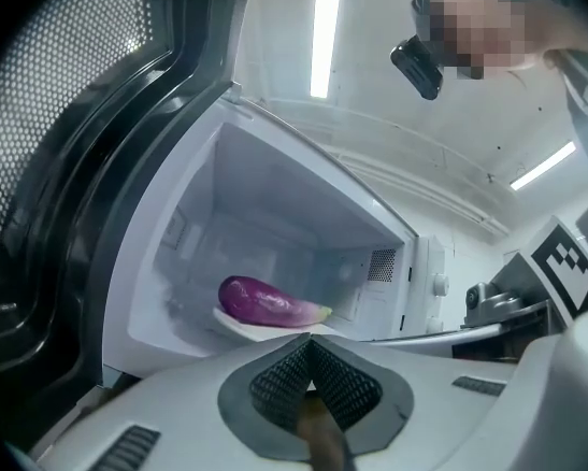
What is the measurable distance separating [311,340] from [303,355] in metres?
0.011

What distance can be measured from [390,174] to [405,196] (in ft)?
2.275

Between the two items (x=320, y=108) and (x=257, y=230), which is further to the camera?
(x=320, y=108)

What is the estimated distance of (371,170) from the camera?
86.31 inches

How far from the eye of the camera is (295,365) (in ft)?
0.251

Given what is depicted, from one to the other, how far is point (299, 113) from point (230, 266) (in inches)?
110.65

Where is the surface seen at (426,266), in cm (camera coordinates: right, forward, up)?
(21.4, 21.0, -4.7)

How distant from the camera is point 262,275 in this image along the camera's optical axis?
374mm

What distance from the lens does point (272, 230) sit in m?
0.374

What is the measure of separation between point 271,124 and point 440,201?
3.064m

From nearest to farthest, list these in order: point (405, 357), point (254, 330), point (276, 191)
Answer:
point (405, 357)
point (254, 330)
point (276, 191)

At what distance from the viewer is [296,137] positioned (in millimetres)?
146

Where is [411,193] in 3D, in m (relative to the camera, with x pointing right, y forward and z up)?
(1.848, 2.184, 0.724)

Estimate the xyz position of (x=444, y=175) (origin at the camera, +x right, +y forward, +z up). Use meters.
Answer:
(2.569, 2.074, 1.121)

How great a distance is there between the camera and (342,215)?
8.28 inches

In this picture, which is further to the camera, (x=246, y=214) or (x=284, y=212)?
(x=246, y=214)

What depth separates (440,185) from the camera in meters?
2.068

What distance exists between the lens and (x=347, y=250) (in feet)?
1.049

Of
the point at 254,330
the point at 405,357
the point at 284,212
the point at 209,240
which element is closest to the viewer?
the point at 405,357

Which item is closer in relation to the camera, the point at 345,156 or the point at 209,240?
the point at 209,240

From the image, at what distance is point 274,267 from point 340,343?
0.315 metres

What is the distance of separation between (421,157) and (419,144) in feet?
0.819

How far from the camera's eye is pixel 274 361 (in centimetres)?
6.6
